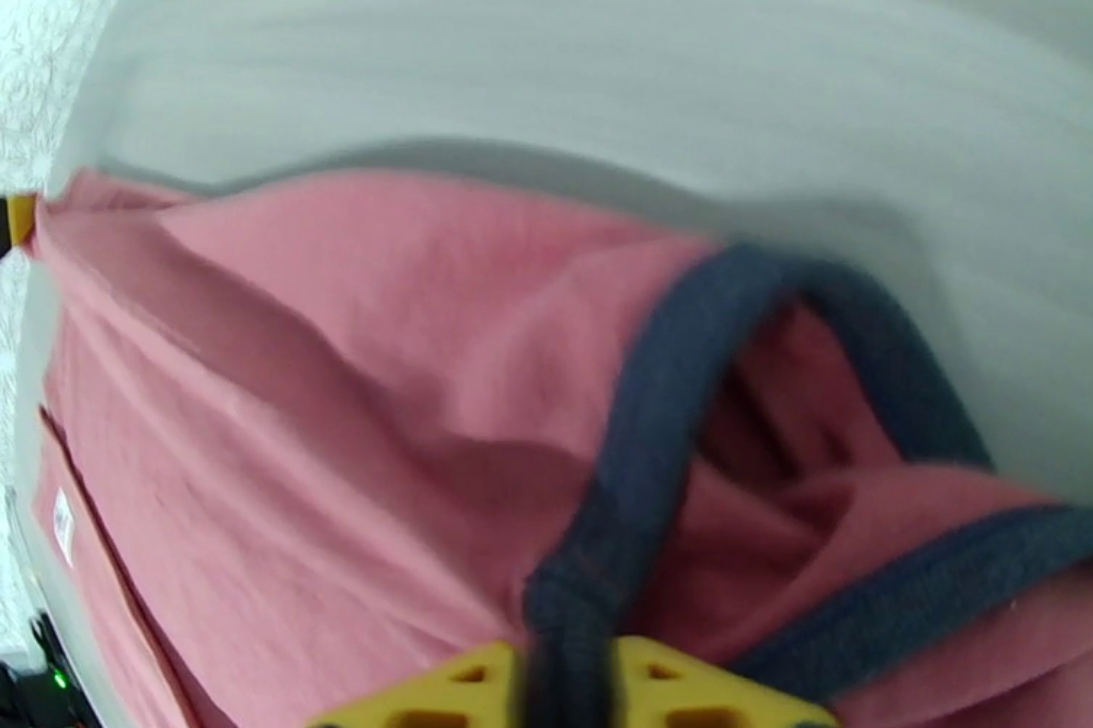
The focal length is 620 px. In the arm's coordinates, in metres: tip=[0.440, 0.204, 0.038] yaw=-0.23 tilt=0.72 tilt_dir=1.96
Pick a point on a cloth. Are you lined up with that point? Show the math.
Cloth: pixel (320, 473)
Spot straight below the gripper: (591, 666)
Offset right in the picture ≈ -0.078 m
Offset up in the picture ≈ 0.027 m
Picture right, in the arm's axes = (cos(yaw), sin(yaw)) = (cos(-0.23), sin(-0.23)) = (0.974, -0.228)
Picture up, in the arm's axes = (-sin(yaw), cos(yaw)) = (0.228, 0.974)
Move = offset right · picture right + offset up · picture up = -0.078 · (0.974, -0.228) + 0.027 · (0.228, 0.974) = (-0.070, 0.044) m
Goal = tip + move = (0.440, 0.204) + (-0.070, 0.044) = (0.370, 0.248) m
Length of the move = √((-0.070)² + 0.044²) = 0.083 m
Lined up (within 0.02 m)? 0.083 ≥ 0.02, so no
